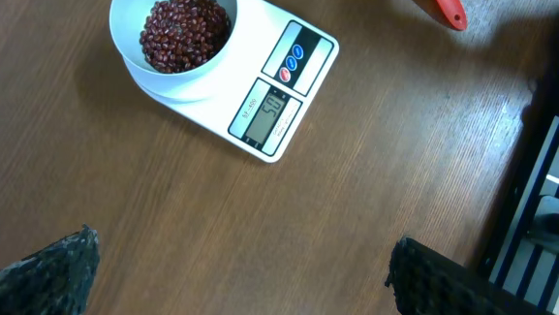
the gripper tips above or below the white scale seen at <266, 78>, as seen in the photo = below
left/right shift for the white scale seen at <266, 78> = right by 19 millimeters
